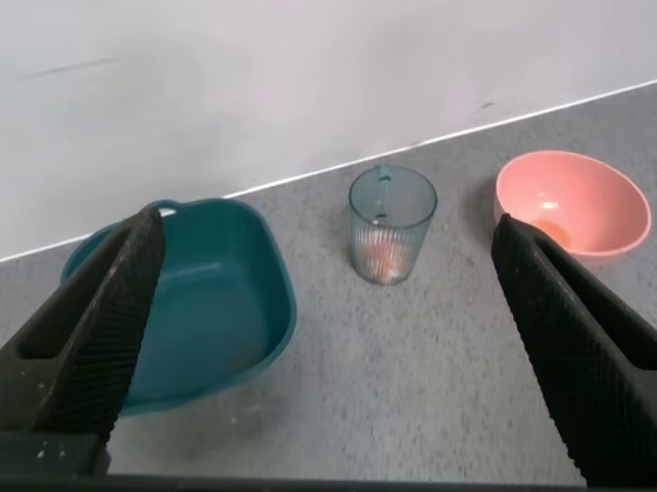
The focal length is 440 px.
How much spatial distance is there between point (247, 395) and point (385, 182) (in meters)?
0.257

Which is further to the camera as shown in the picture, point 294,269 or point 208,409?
point 294,269

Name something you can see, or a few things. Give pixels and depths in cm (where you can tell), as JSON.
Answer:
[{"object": "cup", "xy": [392, 226]}, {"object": "pink bowl", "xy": [572, 204], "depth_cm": 52.8}, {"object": "tub", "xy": [215, 315], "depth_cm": 46.9}]

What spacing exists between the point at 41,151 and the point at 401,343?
0.429 meters

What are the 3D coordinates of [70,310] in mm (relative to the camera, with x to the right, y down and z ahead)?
(-49, 12, 79)

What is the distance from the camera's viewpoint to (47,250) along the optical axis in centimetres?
52.8

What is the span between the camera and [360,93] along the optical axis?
1.779 feet

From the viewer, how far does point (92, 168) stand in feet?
1.577

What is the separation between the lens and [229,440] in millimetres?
396

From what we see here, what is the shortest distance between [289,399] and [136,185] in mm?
311

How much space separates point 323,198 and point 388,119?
13.5 centimetres

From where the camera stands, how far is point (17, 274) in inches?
19.98

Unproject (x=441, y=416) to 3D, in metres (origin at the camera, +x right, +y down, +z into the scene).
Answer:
(0.102, 0.155, 0.412)

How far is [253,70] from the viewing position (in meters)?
0.472

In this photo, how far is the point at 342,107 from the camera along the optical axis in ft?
1.796

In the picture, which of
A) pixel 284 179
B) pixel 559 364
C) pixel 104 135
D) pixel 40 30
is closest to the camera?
pixel 559 364

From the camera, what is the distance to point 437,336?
1.505ft

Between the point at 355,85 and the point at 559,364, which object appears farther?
the point at 355,85
